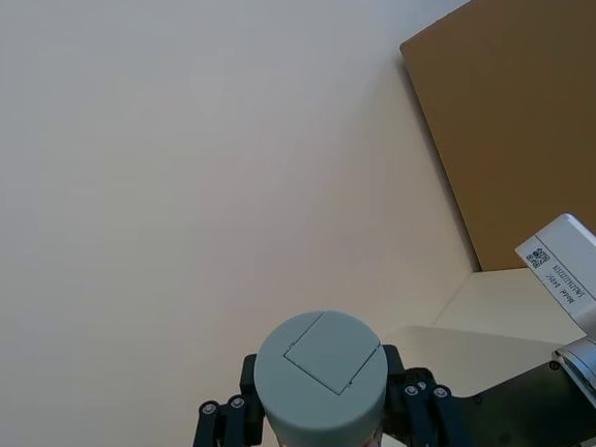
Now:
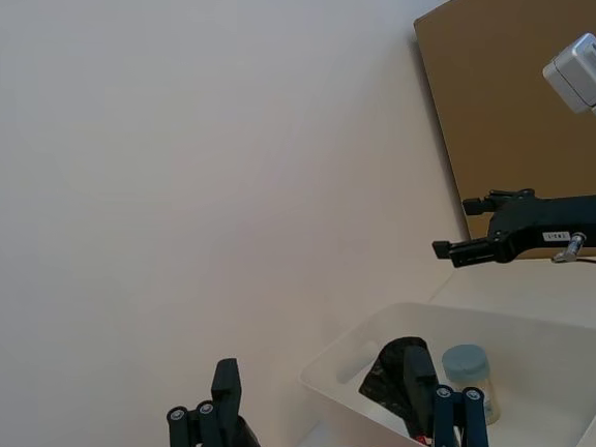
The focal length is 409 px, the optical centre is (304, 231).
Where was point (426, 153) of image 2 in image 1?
[423, 171]
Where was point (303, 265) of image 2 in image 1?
[309, 295]
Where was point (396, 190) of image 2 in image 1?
[396, 211]
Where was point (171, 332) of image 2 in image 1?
[186, 375]
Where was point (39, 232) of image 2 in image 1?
[56, 293]
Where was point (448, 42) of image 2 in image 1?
[435, 63]
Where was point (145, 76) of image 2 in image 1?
[144, 132]
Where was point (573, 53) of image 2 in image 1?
moved
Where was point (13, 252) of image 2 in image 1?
[33, 316]
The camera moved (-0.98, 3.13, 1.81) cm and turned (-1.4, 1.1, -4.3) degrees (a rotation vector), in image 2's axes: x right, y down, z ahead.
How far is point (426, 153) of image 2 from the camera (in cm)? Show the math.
In image 1: (423, 171)
Lens distortion: small
With the camera's turn undone = (423, 171) rotated by (1.4, -1.1, 4.3) degrees = (419, 170)
Parallax in y = 170 - 153 = 17 px
Pixels from centre = 170 - 231 = -61 px
Depth = (focal length * move down - pixels from centre * move ahead) / parallax = (409 * 3.13 - (-61) * 1.81) / 17 = (1280.17 - (-110.41)) / 17 = 1390.58 / 17 = 81.8 cm
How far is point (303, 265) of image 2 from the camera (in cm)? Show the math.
In image 1: (309, 295)
Lens distortion: small
With the camera's turn undone = (309, 295) rotated by (1.4, -1.1, 4.3) degrees = (297, 285)
Parallax in y = 285 - 265 = 20 px
Pixels from centre = 285 - 231 = 54 px
Depth = (focal length * move down - pixels from centre * move ahead) / parallax = (409 * 3.13 - 54 * 1.81) / 20 = (1280.17 - 97.74) / 20 = 1182.43 / 20 = 59.1 cm
